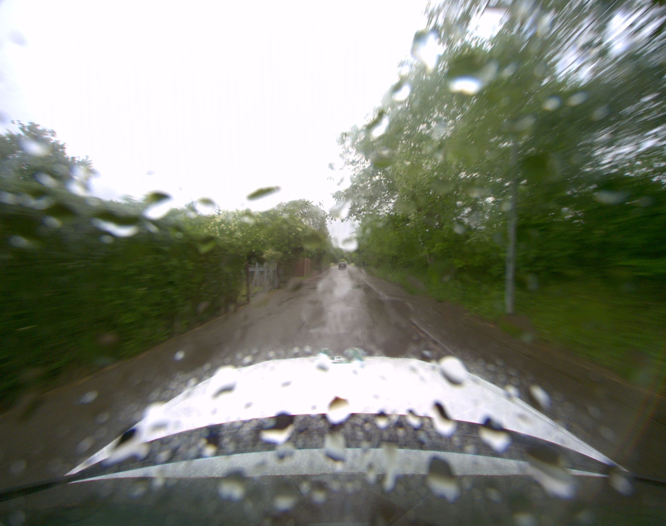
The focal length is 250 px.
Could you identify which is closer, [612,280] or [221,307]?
[612,280]

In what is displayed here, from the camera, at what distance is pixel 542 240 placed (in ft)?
16.3

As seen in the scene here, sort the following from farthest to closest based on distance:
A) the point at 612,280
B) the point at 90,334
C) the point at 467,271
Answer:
the point at 467,271, the point at 612,280, the point at 90,334

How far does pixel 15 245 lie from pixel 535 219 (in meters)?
8.62

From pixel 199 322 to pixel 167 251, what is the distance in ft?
6.80

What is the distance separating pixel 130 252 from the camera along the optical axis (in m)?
3.93

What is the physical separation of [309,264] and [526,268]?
23.5 metres

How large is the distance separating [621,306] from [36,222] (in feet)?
25.2

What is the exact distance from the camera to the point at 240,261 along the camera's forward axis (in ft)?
27.4

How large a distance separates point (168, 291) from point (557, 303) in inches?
284

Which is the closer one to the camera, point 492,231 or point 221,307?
point 492,231

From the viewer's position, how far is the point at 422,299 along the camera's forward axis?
9329 millimetres

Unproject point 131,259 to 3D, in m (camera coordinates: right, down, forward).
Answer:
(-3.29, -0.03, 3.97)

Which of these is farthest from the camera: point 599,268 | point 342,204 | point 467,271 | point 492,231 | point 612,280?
point 342,204

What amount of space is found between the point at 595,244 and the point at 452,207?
11.2 ft

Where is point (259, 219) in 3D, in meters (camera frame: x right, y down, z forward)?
(-5.42, -2.85, 17.35)

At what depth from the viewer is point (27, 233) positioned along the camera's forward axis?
104 inches

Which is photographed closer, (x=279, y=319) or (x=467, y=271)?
(x=279, y=319)

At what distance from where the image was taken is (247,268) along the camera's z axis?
913 centimetres

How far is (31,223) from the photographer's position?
2.72 m

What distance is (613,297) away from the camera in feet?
12.7

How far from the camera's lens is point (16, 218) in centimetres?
256

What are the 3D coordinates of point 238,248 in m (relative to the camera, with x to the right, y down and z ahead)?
(-3.34, -0.42, 8.34)
